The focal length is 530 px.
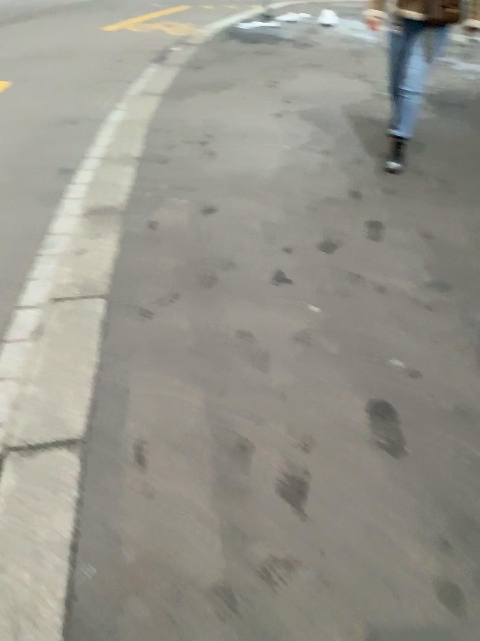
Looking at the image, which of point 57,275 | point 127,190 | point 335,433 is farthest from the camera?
point 127,190

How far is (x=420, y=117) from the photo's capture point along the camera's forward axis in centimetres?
437

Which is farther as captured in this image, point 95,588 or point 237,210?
point 237,210

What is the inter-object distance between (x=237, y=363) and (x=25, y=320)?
0.95m

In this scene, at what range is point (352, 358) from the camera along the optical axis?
1983mm

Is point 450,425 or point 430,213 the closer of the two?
point 450,425

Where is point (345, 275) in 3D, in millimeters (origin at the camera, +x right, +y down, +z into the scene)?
(488, -176, 2428)

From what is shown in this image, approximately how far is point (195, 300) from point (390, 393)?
0.90 meters

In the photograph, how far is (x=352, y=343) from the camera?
205 cm

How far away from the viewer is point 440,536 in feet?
4.62

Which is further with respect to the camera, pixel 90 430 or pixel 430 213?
pixel 430 213

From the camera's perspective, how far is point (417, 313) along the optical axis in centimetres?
220

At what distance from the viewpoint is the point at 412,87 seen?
319 cm

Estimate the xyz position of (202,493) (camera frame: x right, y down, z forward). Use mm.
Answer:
(-106, 519, 1526)

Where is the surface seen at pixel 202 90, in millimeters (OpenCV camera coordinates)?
(-344, -2102, 4969)

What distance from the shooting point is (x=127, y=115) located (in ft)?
14.4

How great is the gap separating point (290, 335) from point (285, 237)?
0.79 meters

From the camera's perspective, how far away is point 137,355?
78.7 inches

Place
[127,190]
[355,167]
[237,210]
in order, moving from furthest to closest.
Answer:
1. [355,167]
2. [127,190]
3. [237,210]

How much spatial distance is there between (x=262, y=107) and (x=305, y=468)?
12.2ft

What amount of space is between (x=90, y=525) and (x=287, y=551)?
54cm

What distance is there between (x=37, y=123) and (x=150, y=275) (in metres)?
2.61

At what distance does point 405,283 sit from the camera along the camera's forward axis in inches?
93.7
